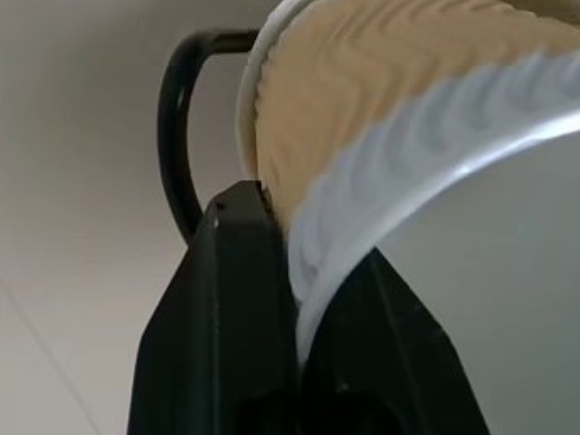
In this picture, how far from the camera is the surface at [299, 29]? 13.8 centimetres
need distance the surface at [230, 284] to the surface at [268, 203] 1.8 centimetres
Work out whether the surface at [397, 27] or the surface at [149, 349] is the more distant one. The surface at [397, 27]
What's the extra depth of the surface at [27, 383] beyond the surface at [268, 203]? 23.5 centimetres
